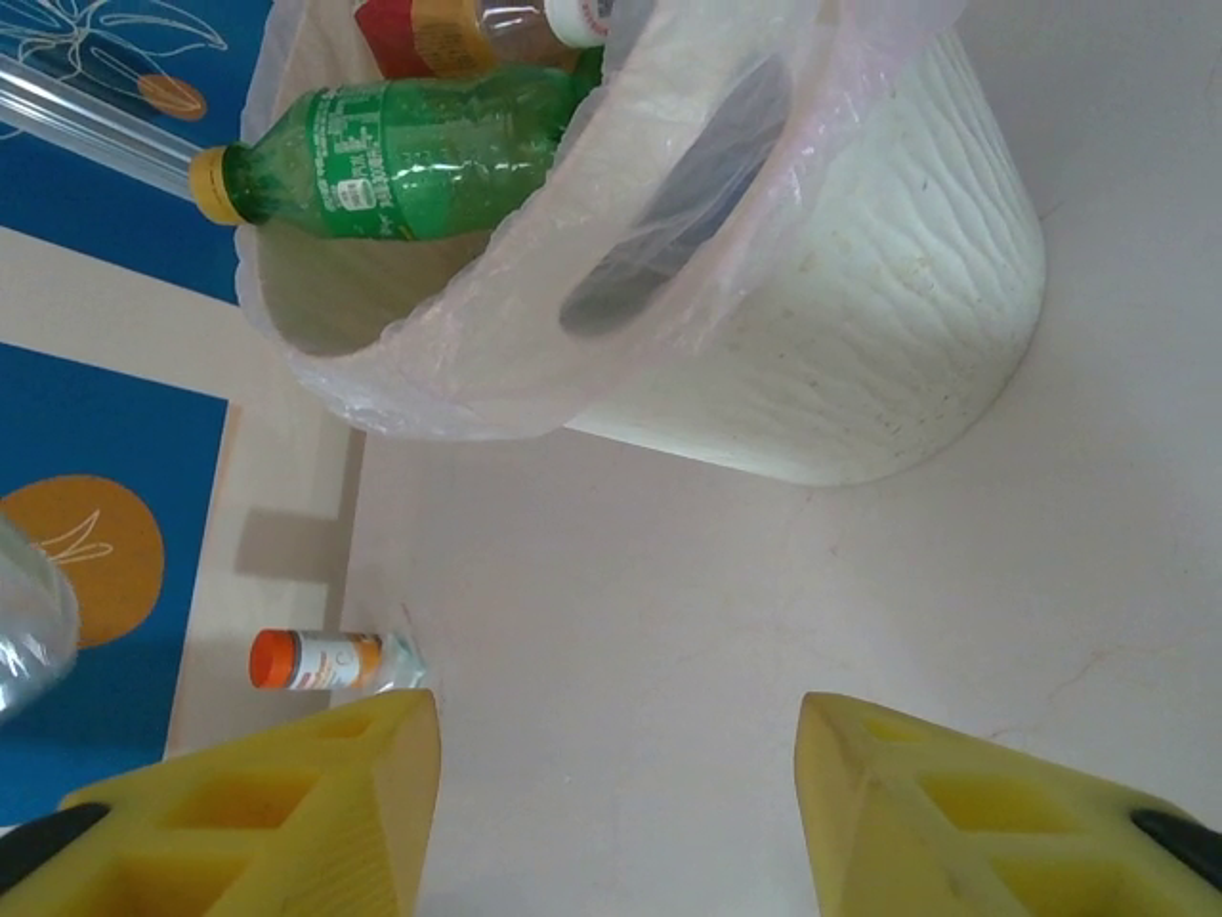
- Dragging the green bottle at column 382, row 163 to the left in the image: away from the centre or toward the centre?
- away from the centre
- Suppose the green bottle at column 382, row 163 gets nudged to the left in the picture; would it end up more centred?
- no
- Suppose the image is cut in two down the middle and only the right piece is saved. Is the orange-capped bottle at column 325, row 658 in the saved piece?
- no
